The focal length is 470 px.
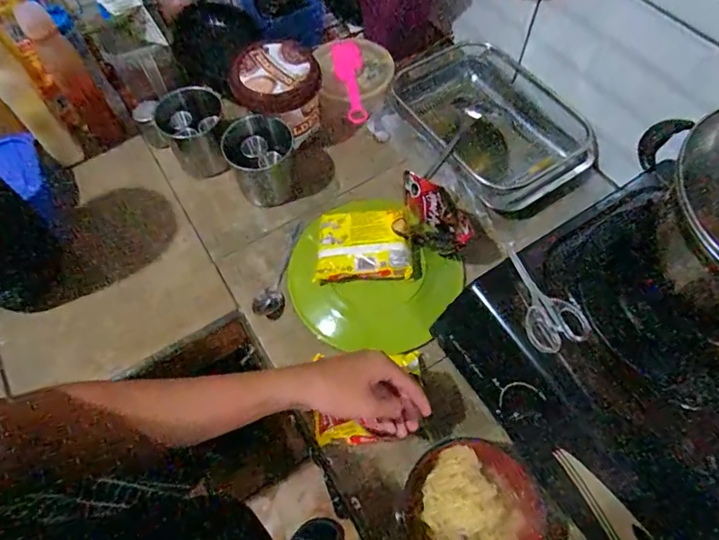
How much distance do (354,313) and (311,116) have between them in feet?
1.037

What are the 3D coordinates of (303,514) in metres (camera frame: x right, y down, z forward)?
(-0.156, 0.679, 1.312)

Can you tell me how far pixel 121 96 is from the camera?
871 millimetres

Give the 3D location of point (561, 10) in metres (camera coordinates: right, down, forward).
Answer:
(0.288, -0.372, 0.676)

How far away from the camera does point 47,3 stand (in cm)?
68.5

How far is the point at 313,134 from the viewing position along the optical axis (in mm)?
775

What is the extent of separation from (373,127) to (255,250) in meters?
0.291

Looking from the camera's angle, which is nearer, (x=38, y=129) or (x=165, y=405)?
(x=165, y=405)

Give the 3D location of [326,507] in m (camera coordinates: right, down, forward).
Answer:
(-0.093, 0.661, 1.318)

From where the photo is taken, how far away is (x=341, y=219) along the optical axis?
2.138ft

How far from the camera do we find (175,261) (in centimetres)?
70.1

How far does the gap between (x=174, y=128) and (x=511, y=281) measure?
54.4 cm

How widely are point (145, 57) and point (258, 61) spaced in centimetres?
23.4

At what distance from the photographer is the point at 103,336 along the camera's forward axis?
2.380 feet

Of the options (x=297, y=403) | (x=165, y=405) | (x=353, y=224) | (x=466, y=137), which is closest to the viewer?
(x=165, y=405)

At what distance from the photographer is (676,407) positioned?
47.6 cm

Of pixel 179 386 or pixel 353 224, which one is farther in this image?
pixel 353 224

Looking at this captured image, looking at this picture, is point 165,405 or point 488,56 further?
point 488,56

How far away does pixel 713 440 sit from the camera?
464 millimetres

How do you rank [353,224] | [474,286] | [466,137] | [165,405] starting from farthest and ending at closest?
[466,137] > [353,224] > [474,286] > [165,405]

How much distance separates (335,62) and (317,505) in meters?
1.141

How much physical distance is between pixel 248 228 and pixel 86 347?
30.8 cm

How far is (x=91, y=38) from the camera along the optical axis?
745 millimetres
